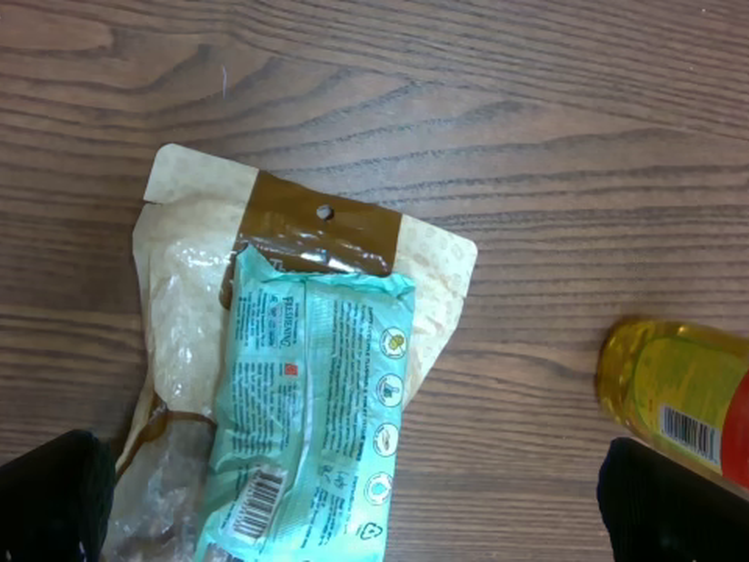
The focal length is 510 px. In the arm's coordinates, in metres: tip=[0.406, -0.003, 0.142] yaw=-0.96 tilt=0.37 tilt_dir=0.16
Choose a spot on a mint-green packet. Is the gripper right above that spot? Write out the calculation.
Mint-green packet: at (319, 333)
Where the gripper would land: (300, 335)
Gap right in the picture: about 0.008 m
Gap up in the picture: about 0.001 m
Picture right, in the arm's axes = (cos(yaw), sin(yaw)) = (cos(-0.96), sin(-0.96)) = (0.574, -0.819)
Picture up, in the arm's axes = (-sin(yaw), cos(yaw)) = (0.819, 0.574)
Move = gap right * picture right + gap up * picture up = 0.008 * (0.574, -0.819) + 0.001 * (0.819, 0.574) = (0.005, -0.006) m
New position = tip + move = (0.406, -0.003) + (0.005, -0.006) = (0.411, -0.009) m
Length of the move = sqrt(0.005^2 + (-0.006)^2) = 0.008 m
Lined up (within 0.02 m)? 0.008 < 0.02, so yes
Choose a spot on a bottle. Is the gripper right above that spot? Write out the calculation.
Bottle: at (699, 387)
Where the gripper would land: (300, 335)
Gap right in the picture: about 0.169 m
Gap up in the picture: about -0.025 m
Picture right, in the arm's axes = (cos(yaw), sin(yaw)) = (cos(-0.96), sin(-0.96)) = (0.574, -0.819)
Picture up, in the arm's axes = (-sin(yaw), cos(yaw)) = (0.819, 0.574)
Move = gap right * picture right + gap up * picture up = 0.169 * (0.574, -0.819) + (-0.025) * (0.819, 0.574) = (0.077, -0.153) m
New position = tip + move = (0.406, -0.003) + (0.077, -0.153) = (0.483, -0.156) m
Length of the move = sqrt(0.077^2 + (-0.153)^2) = 0.171 m
Lined up (within 0.02 m)? 0.171 >= 0.02, so no
